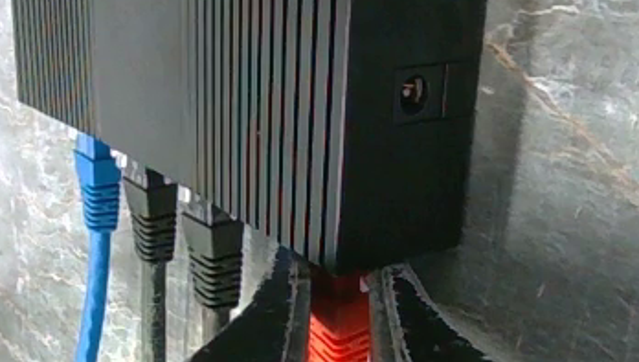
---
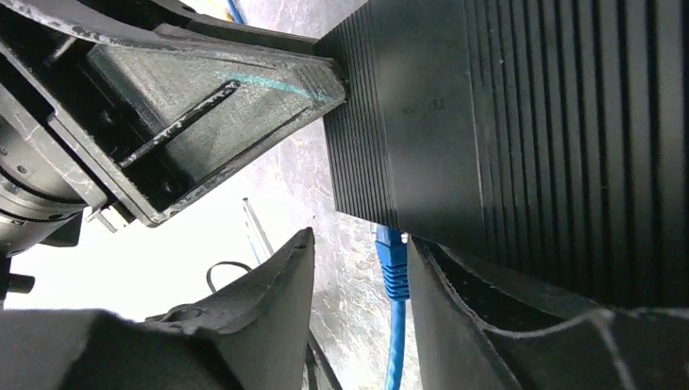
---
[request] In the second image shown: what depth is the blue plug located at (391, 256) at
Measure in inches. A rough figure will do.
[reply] roughly 6 inches
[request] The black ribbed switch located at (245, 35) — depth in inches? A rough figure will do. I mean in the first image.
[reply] roughly 5 inches
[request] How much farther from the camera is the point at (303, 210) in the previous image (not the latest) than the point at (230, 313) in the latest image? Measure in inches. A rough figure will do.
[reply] 2 inches
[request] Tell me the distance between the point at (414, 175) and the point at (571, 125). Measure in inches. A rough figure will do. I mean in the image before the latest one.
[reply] roughly 1 inch
